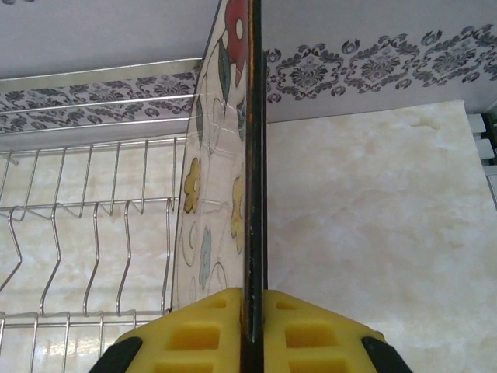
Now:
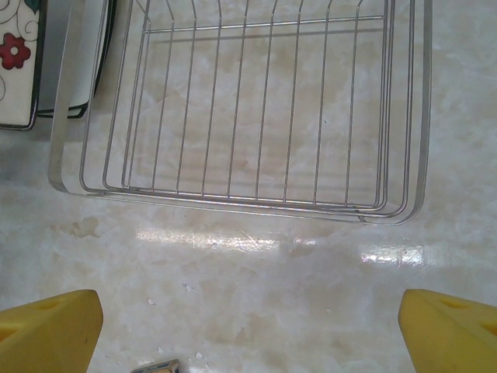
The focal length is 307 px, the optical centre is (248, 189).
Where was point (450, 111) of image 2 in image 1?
out of view
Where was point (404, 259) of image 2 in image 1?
out of view
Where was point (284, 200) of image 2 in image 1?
out of view
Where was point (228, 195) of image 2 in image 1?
out of view
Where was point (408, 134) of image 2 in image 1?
out of view
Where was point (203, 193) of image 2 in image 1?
out of view
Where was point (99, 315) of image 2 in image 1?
on the gripper
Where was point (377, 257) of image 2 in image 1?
out of view
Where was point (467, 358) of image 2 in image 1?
on the gripper
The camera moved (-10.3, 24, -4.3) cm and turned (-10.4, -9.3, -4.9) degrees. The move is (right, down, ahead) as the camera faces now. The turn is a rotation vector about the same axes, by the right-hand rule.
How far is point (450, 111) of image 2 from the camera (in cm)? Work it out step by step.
In image 1: out of view, so can't triangulate
Estimated depth ≈ 30.6 cm
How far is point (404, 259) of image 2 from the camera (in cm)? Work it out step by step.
In image 1: out of view, so can't triangulate
Estimated depth ≈ 29.9 cm
